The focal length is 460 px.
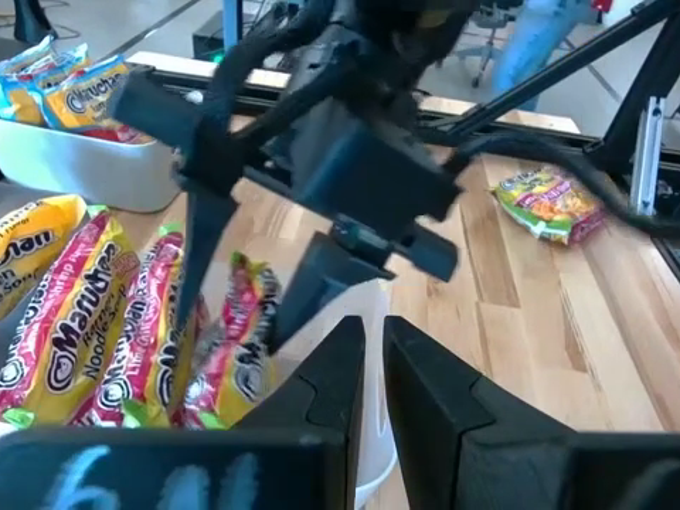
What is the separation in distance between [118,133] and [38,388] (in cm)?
33.1

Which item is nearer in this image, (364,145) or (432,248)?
(364,145)

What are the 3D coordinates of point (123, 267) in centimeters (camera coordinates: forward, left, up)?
(26.1, 12.4, -0.7)

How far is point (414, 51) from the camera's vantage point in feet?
0.673

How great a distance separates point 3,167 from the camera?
1.500ft

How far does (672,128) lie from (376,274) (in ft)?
12.786

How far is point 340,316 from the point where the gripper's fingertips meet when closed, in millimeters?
283

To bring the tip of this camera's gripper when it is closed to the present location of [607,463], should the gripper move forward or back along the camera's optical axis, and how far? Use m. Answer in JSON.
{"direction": "back", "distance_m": 0.074}

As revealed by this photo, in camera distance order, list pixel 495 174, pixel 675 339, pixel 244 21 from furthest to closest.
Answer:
pixel 244 21
pixel 495 174
pixel 675 339

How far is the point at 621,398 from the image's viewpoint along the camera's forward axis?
0.356 metres

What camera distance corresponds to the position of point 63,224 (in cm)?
29.1

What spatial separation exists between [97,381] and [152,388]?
0.112ft

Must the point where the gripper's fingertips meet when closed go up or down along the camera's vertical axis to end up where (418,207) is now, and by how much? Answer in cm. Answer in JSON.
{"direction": "up", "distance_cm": 3.7}

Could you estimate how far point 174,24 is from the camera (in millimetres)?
3676

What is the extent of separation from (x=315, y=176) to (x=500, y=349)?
0.931 ft

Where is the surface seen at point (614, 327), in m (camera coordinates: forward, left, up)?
(0.414, -0.249, -0.066)

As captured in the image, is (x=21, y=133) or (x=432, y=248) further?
(x=21, y=133)

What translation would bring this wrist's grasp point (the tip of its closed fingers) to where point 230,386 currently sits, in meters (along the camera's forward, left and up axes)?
(0.094, 0.058, -0.038)

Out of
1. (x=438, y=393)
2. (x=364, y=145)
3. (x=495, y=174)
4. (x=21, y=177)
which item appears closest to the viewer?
(x=438, y=393)

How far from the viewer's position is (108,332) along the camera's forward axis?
0.746ft

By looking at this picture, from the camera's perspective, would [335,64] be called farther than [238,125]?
No

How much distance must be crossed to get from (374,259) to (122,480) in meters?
0.206

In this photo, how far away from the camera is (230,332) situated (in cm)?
23.5

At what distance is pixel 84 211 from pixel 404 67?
0.223m

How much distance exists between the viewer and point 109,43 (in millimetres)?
3215

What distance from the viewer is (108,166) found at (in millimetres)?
424

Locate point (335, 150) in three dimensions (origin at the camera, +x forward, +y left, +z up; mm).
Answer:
(157, 2, 36)
